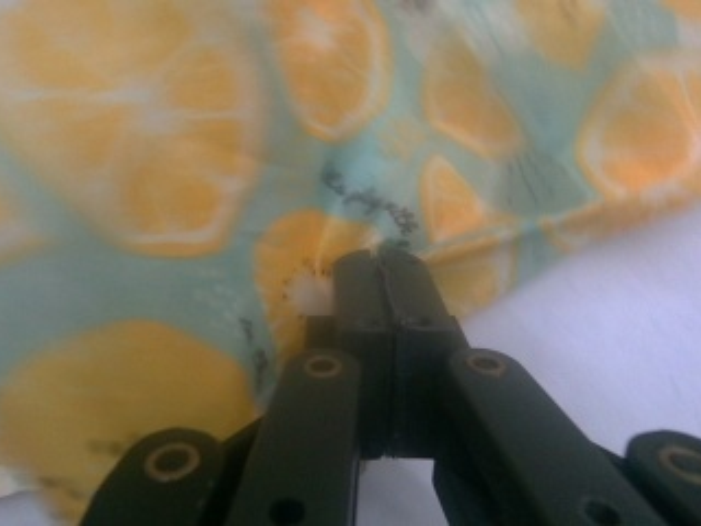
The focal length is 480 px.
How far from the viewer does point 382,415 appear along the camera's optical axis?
8.0 cm

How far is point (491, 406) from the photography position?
6.3 centimetres

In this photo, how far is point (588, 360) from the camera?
5.40 inches

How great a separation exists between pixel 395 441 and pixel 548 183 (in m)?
0.108

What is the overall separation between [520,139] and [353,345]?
0.114 m

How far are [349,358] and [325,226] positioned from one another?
54mm

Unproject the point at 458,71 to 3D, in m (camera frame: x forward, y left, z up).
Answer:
(0.162, -0.036, 0.065)

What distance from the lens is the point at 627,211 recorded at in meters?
0.159

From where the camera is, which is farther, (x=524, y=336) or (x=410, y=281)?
(x=524, y=336)

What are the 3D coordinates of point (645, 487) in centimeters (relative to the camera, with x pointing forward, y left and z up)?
(5.6, -3.4, -2.6)

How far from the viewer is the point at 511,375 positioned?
7.0cm

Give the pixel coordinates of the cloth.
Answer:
(143, 165)

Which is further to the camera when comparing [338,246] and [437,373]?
[338,246]

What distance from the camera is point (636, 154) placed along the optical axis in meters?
0.167

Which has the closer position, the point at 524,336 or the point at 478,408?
the point at 478,408

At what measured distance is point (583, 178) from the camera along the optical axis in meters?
0.158

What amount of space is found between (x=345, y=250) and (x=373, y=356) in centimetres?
4.5

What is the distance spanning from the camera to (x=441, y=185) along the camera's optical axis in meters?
0.141
